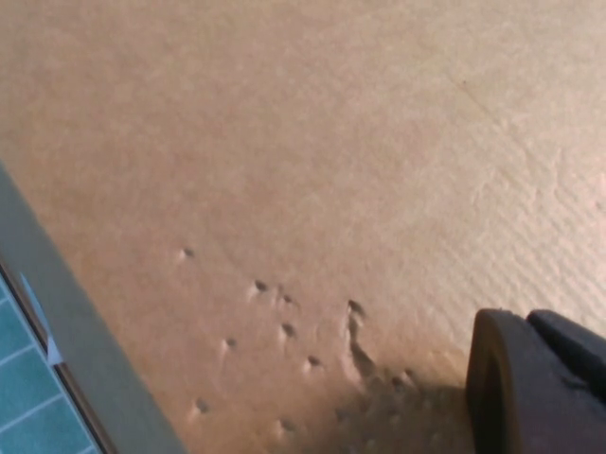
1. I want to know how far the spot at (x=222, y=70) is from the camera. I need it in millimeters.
151 mm
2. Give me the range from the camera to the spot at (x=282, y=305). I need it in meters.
0.124 m
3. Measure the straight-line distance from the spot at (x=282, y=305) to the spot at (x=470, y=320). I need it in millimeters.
44 mm
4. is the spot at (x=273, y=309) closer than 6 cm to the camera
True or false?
False
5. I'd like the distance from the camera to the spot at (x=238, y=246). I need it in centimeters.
12.8 cm
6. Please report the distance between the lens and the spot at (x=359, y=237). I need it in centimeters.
13.6 cm
